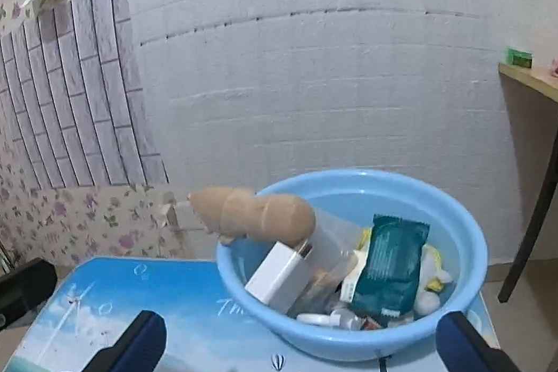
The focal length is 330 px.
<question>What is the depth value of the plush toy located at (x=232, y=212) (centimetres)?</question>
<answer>It's about 27.1 cm away.</answer>
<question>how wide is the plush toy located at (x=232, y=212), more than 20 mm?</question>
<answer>yes</answer>
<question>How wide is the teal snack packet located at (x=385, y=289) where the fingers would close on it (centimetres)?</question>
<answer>Maybe 4.7 cm.</answer>
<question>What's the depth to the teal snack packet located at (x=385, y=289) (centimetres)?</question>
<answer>Looks like 25.4 cm.</answer>
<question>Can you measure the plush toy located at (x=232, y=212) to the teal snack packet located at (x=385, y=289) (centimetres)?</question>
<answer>Straight line: 14.2 cm.</answer>
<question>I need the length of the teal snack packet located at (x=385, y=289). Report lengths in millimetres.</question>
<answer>Estimated 89 mm.</answer>
